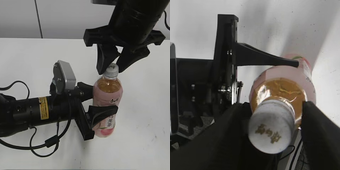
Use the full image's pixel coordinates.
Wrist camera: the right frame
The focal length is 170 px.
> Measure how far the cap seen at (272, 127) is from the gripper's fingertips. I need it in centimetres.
1.9 cm.
